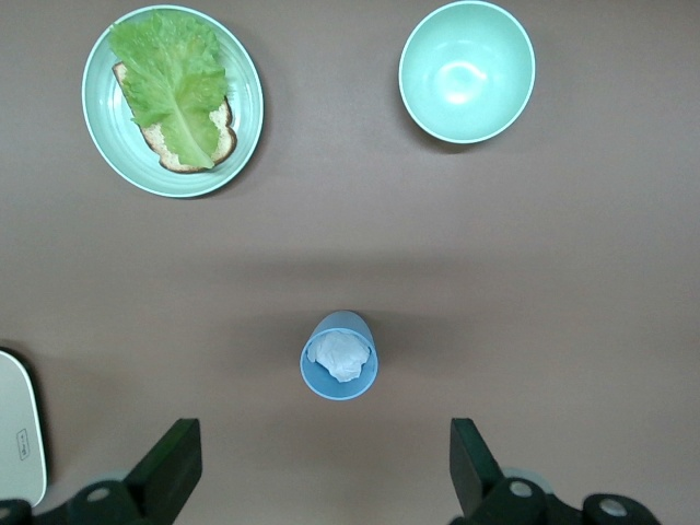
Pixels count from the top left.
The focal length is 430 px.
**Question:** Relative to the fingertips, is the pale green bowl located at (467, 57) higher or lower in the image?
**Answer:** Higher.

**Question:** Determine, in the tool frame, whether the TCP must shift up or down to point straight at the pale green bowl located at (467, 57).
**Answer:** Up.

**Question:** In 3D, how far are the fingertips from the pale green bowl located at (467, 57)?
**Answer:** About 42.8 cm.

